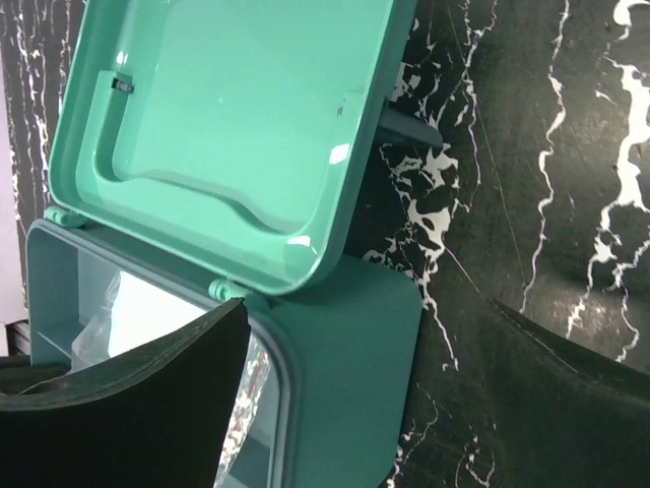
**Question:** If the lid at column 224, row 99 were exchanged with the small teal latch at column 60, row 216, would the lid at column 224, row 99 have to travel leftward in the camera's view?
**Answer:** yes

**Question:** Suppose the image is cut down the middle and the two halves trade places. Would the small teal latch at column 60, row 216 then sit in the left-hand half?
**Answer:** no

**Question:** If a curtain were drawn across the photo starting from the right edge, would the lid at column 224, row 99 be hidden before the centre is?
**Answer:** no

